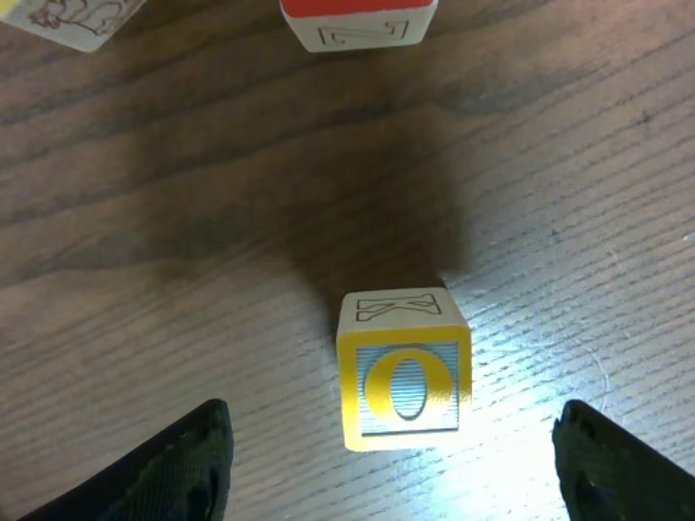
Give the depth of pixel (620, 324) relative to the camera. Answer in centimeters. Approximately 12.9cm.
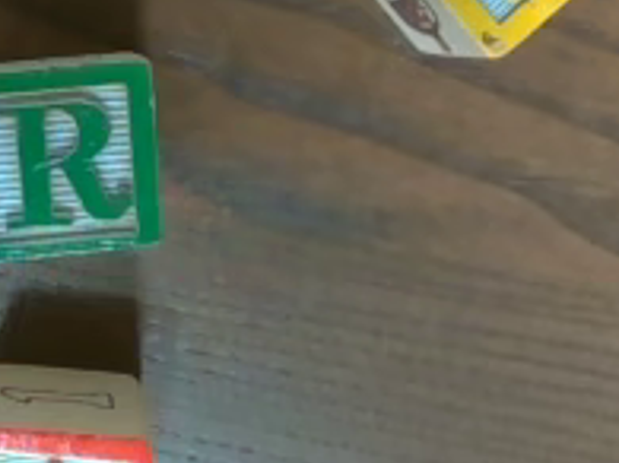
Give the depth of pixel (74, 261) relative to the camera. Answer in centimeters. Approximately 17.9cm.
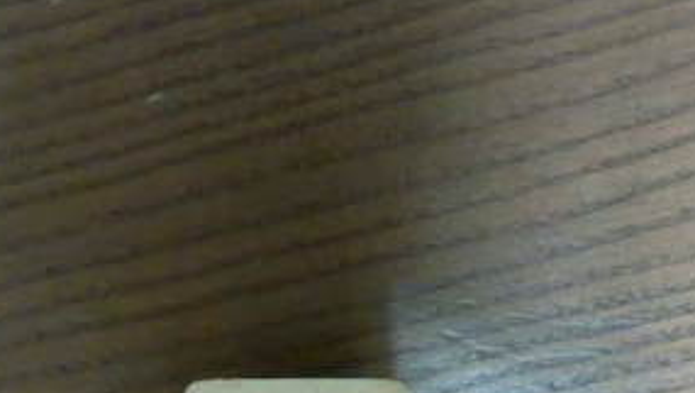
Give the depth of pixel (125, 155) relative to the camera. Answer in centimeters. Approximately 10.8cm.
